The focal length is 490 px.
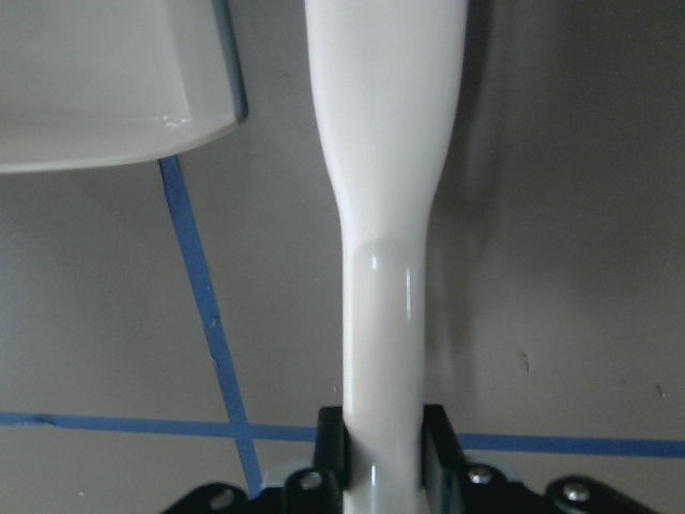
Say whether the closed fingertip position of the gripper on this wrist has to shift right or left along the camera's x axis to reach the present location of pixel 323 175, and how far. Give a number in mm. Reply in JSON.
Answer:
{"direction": "left", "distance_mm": 20}

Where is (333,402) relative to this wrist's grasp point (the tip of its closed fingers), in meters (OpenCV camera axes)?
(-0.018, 0.010, 0.075)

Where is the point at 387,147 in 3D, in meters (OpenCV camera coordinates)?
(0.010, -0.028, 0.129)

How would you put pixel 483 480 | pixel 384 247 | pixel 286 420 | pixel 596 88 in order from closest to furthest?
pixel 483 480 < pixel 384 247 < pixel 596 88 < pixel 286 420

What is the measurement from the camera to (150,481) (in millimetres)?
282

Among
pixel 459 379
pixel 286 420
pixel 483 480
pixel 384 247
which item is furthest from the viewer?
pixel 286 420

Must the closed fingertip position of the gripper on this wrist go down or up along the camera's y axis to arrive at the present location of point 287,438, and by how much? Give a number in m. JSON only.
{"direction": "down", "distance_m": 0.033}

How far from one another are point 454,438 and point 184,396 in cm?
16.2

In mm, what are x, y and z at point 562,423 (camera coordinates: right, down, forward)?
(93, 74, 216)

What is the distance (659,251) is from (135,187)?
20.4 centimetres

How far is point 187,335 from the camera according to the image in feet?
0.768

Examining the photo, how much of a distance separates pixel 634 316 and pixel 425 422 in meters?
0.101

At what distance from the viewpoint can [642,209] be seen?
172mm

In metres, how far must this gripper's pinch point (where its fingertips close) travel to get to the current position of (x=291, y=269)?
0.080

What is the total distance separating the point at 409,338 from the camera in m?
0.136

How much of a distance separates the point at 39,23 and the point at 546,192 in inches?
7.67

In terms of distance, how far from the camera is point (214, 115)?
0.185 meters

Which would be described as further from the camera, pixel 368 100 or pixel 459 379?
pixel 459 379

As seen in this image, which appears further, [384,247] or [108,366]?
[108,366]

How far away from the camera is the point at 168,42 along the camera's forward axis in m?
0.175

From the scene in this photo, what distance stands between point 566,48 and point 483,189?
51mm

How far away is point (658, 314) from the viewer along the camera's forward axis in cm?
18.7

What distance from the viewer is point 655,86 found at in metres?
0.155

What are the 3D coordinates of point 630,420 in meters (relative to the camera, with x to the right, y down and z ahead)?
(0.119, 0.071, 0.209)

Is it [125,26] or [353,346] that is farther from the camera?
[125,26]

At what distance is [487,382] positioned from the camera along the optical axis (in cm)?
21.5

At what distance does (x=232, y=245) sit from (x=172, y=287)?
0.039 metres
